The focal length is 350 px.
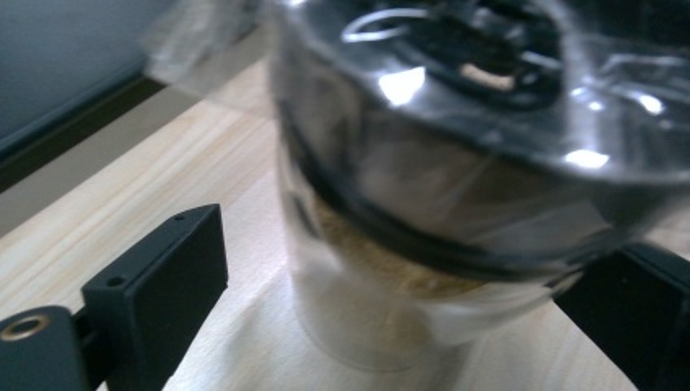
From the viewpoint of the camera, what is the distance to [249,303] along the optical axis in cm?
11.8

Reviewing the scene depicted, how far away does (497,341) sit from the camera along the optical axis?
11.6 cm

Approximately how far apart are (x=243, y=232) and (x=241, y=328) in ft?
0.11

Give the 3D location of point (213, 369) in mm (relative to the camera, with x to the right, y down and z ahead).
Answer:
(-39, 53, 106)

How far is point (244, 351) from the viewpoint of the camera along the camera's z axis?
110 mm

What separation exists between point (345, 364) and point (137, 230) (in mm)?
86

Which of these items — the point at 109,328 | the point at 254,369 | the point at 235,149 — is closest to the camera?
the point at 109,328

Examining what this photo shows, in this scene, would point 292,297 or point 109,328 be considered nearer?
point 109,328

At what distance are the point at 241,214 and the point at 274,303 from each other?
1.43 inches

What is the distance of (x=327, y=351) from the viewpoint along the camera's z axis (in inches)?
4.39

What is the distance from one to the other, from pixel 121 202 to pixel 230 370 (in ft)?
0.24

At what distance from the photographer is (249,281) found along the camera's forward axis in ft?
0.40

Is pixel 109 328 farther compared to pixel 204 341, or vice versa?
pixel 204 341

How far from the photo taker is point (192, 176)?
140 millimetres

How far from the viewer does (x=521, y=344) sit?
0.12 meters

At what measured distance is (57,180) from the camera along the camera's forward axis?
0.431 feet

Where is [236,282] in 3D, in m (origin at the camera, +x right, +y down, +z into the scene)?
(-0.037, 0.030, 0.121)

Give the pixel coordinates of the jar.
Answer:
(423, 196)
